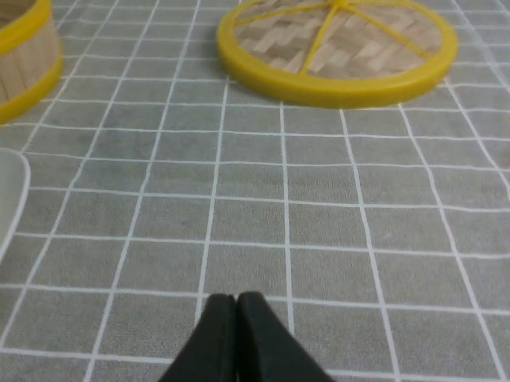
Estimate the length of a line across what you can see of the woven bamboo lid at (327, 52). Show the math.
True size ≈ 21.2 cm
Edge pixels: (220, 52), (455, 52)
Apparent size = 455 − 220 = 235 px
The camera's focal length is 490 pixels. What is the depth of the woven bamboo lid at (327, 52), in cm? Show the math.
Depth = focal length × true size / apparent size = 490 × 21.2 / 235 = 44.2 cm
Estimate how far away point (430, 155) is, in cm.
36.2
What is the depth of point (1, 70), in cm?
38.3
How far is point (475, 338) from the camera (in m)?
0.248
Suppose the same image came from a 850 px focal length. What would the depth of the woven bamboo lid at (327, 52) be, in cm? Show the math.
Depth = focal length × true size / apparent size = 850 × 21.2 / 235 = 76.7 cm
